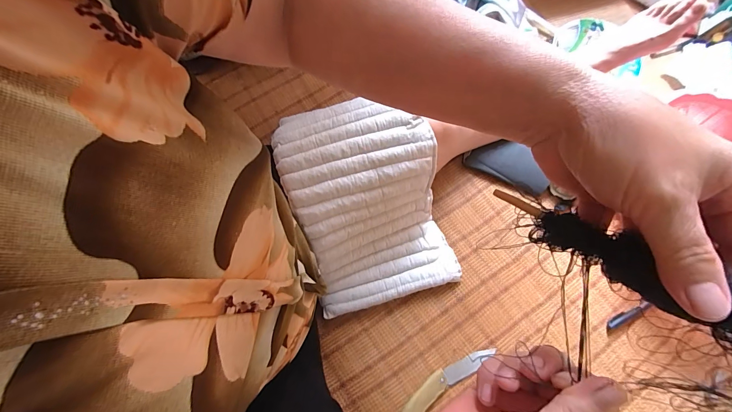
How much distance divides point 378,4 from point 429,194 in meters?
0.355

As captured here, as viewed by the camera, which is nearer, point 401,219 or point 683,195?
point 683,195

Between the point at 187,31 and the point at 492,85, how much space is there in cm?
18.1

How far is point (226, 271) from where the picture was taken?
0.827 feet

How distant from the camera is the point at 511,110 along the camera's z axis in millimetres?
185

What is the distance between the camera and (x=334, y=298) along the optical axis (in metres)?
0.513

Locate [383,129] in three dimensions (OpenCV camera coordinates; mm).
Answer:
(24, -106, 455)

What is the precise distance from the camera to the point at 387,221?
1.639ft

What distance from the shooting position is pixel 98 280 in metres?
0.177

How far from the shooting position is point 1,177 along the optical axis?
136mm

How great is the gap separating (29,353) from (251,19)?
21.4cm

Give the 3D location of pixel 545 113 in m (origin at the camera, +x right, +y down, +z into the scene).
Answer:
(0.094, -0.048, 0.172)

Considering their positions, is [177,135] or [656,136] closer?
[656,136]

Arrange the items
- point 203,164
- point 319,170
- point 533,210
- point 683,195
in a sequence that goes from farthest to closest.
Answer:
point 319,170
point 203,164
point 533,210
point 683,195

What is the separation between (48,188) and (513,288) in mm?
565

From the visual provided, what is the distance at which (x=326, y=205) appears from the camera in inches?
17.39

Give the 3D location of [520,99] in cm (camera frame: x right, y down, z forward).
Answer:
(8.3, -5.7, 17.7)

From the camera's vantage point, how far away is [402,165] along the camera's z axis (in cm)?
45.7

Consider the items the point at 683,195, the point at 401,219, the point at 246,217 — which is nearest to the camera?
the point at 683,195

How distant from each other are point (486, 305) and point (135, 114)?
0.517 metres

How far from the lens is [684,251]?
14.3 centimetres

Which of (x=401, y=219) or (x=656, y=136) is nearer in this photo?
(x=656, y=136)

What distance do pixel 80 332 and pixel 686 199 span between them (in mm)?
289
